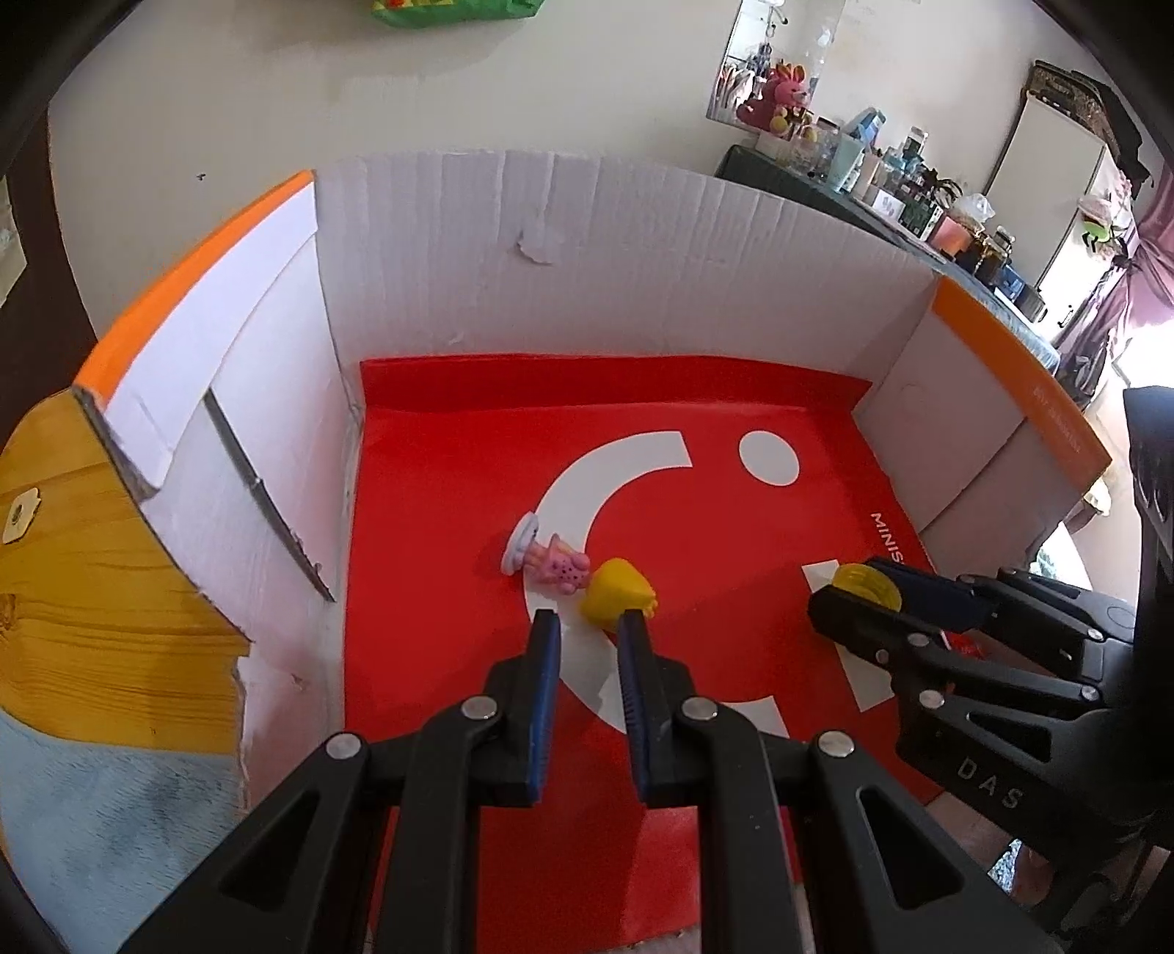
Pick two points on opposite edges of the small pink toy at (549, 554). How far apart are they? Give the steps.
True size: about 2.6 cm
Edges: (509, 540), (590, 569)
Size in the image = sqrt((590 - 509)^2 + (569 - 540)^2) = 86 px
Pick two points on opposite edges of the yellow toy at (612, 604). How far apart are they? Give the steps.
True size: about 2.1 cm
Edges: (593, 624), (641, 575)
Size in the image = sqrt((641 - 593)^2 + (624 - 575)^2) = 69 px
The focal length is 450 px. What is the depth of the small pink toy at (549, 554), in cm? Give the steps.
Depth = focal length * true size / size in the image = 450 * 2.6 / 86 = 13.6 cm
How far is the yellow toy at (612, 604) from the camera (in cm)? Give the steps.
Depth = focal length * true size / size in the image = 450 * 2.1 / 69 = 13.7 cm
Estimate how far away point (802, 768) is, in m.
0.065
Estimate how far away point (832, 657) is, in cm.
14.5
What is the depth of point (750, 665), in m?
0.140
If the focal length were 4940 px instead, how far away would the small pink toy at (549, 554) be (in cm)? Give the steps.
Depth = focal length * true size / size in the image = 4940 * 2.6 / 86 = 149.3 cm
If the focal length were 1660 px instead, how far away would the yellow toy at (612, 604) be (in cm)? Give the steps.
Depth = focal length * true size / size in the image = 1660 * 2.1 / 69 = 50.5 cm
